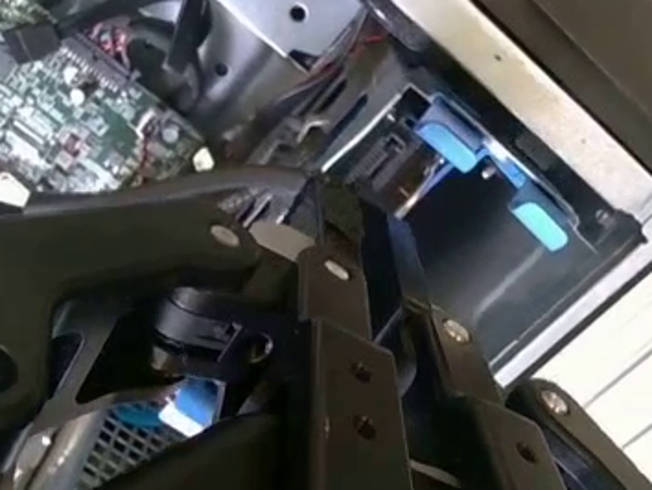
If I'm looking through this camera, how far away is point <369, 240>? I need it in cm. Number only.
15.1
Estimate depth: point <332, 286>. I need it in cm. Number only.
11.3
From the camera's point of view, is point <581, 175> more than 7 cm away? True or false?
true
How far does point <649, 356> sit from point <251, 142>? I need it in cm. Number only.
25.9
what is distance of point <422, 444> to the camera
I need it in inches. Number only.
4.2
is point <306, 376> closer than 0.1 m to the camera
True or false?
true
